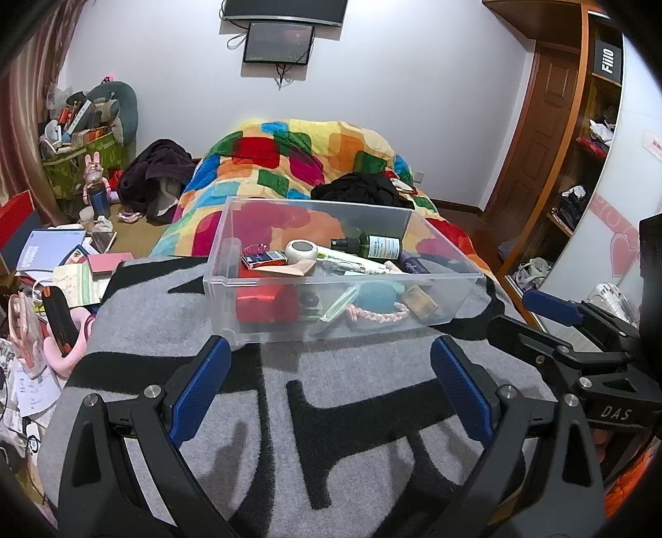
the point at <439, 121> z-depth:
65 inches
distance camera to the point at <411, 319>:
10 inches
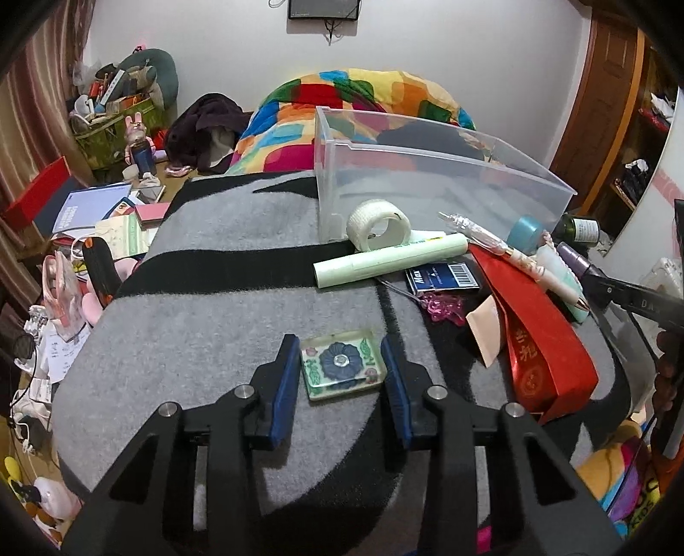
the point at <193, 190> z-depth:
10 inches
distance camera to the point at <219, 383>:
4 inches
